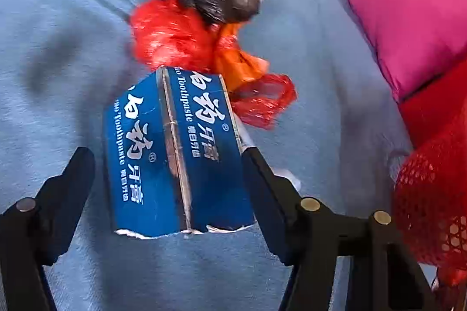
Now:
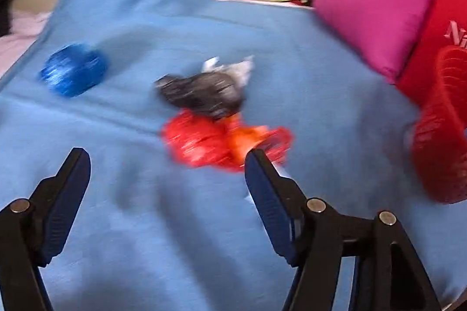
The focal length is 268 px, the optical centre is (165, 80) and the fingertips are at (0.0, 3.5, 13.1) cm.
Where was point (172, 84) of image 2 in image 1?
out of view
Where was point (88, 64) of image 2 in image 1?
out of view
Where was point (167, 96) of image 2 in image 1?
out of view
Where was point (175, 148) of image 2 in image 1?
[137, 35]
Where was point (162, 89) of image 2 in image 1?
out of view
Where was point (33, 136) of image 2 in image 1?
out of view
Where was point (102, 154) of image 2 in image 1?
[40, 13]
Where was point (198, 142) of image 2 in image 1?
[172, 38]
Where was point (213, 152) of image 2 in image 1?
[188, 60]
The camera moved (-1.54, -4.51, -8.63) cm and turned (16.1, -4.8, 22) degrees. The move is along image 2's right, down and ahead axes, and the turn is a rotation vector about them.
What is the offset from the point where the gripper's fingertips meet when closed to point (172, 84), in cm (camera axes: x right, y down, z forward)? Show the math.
In image 1: out of view, so can't triangulate
Estimated depth ≈ 32.7 cm
Right of the camera = (x - centre x) × depth / focal length = (172 - 165) × 32.7 / 268 = 0.9 cm
Down from the camera = (y - centre y) × depth / focal length = (84 - 80) × 32.7 / 268 = 0.5 cm
From the fingertips = (right, down, depth) - fingertips = (0.9, 0.5, 32.7) - (0.0, 3.5, 13.1) = (0.9, -3.0, 19.6) cm
If I closed now, would that point be between the fingertips? no
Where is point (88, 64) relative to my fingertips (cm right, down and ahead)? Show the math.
In image 1: out of view, so can't triangulate
Estimated depth ≈ 35.8 cm
Right of the camera ≈ -10.5 cm
Down from the camera ≈ -2.3 cm
From the fingertips = (right, down, depth) - fingertips = (-10.5, -2.3, 35.8) - (0.0, 3.5, 13.1) = (-10.5, -5.8, 22.7) cm
If I closed now, would that point be between the fingertips? no
